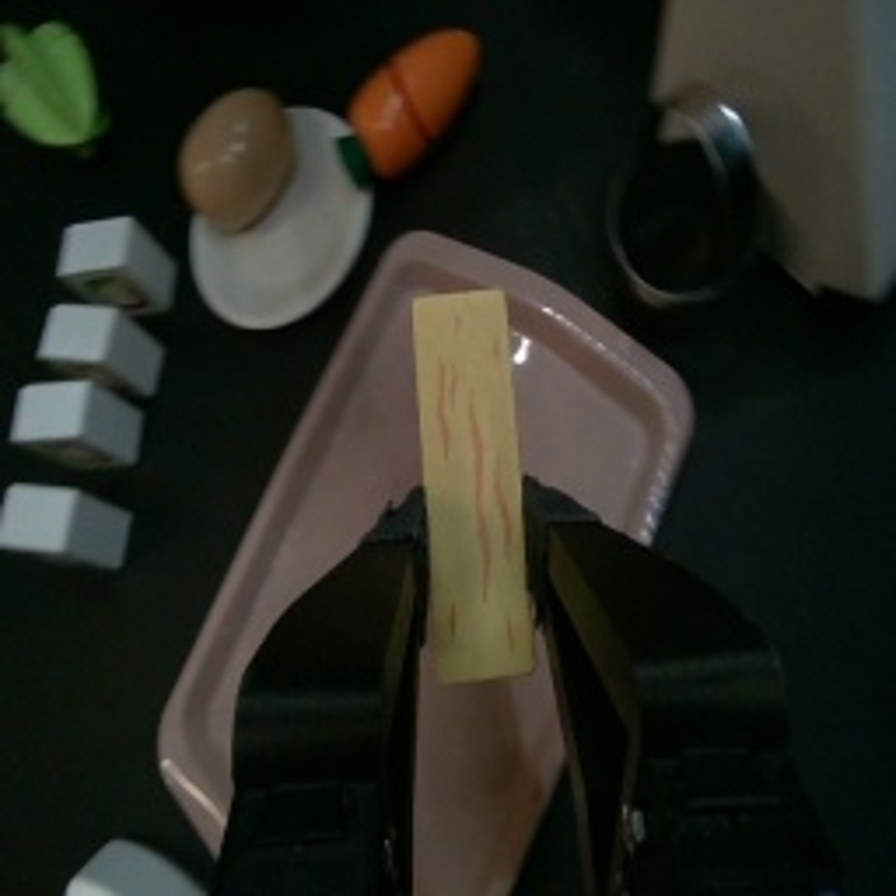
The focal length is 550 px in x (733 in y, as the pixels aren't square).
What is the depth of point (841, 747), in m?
0.192
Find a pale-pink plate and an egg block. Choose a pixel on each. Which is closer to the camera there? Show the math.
Pale-pink plate: at (603, 428), depth: about 23.3 cm
Egg block: at (467, 456), depth: about 12.9 cm
Compare the depths: 12.9 < 23.3
Closer: egg block
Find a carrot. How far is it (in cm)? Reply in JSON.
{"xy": [418, 99], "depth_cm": 26.4}
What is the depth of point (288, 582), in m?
0.244
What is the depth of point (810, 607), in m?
0.204
